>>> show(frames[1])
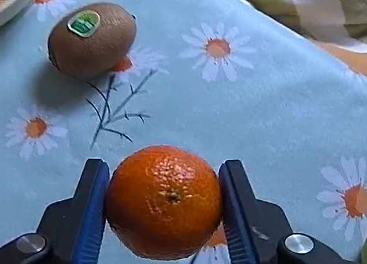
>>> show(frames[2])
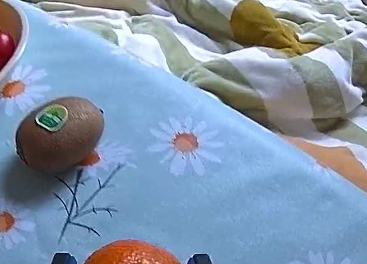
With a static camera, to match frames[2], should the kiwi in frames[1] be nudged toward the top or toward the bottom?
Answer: toward the bottom
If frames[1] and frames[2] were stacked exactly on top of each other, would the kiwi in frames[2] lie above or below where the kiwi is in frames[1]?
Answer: below
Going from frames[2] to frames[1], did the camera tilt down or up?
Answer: down
